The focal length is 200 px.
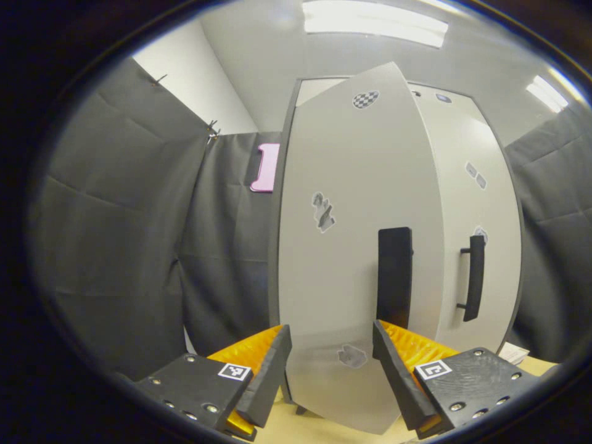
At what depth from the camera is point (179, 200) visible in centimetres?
89.3

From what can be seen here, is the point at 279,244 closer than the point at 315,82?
Yes

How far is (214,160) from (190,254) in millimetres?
620

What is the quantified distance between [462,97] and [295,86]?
51.2 centimetres

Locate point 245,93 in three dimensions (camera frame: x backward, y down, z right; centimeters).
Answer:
(-206.4, -193.8, -78.6)

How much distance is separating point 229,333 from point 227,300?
0.191 metres

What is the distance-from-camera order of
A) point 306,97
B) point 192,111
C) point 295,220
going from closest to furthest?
point 295,220 < point 306,97 < point 192,111

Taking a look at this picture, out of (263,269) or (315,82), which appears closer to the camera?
(315,82)

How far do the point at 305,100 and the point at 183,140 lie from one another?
2.779 feet

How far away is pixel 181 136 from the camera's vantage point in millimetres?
880

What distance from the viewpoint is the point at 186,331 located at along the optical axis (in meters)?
0.729

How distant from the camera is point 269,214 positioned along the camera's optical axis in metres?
0.911

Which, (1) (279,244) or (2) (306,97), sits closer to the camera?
(1) (279,244)

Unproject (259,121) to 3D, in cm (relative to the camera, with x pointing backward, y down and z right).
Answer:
(-277.3, -181.1, -65.2)

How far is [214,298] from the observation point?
78.8 centimetres

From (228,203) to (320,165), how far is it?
0.756 metres

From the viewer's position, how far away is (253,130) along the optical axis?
2.717m

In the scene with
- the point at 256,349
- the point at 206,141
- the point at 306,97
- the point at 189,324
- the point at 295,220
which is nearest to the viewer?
the point at 256,349

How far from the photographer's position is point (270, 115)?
2.601 metres

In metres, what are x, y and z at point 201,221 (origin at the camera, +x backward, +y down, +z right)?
(-0.916, -0.003, -0.477)

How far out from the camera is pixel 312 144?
0.323 meters

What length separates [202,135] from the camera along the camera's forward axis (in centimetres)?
106.3

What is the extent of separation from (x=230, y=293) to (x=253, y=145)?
0.919 metres
